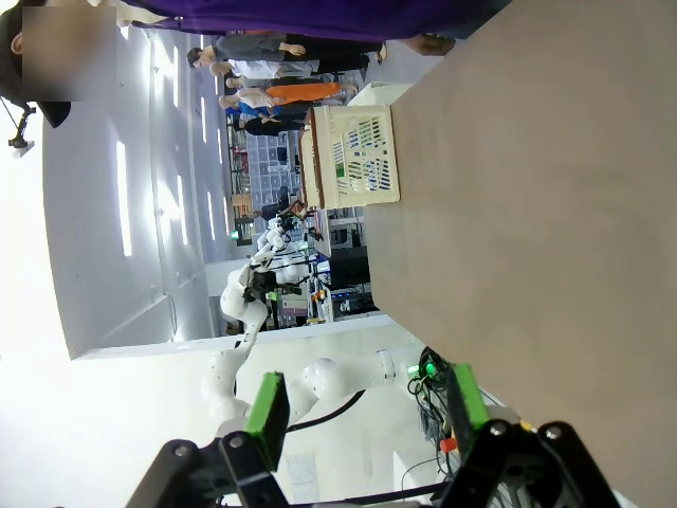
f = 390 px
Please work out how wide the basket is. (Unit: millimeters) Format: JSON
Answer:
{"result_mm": 179}
